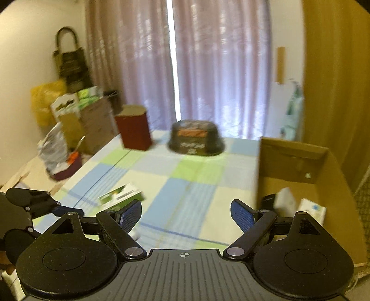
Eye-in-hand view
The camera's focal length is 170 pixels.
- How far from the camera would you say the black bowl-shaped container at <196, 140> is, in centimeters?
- I'd estimate 56.4 centimeters.
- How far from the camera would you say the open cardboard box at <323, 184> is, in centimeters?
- I'd estimate 34.7 centimeters.
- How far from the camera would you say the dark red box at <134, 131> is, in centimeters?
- I'd estimate 59.1 centimeters.
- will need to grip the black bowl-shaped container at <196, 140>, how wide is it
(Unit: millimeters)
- 126 millimeters wide.
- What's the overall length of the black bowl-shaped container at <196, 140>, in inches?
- Somewhere around 7.3 inches.
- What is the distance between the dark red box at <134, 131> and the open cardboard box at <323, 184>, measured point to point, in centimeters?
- Estimated: 62.3 centimeters.
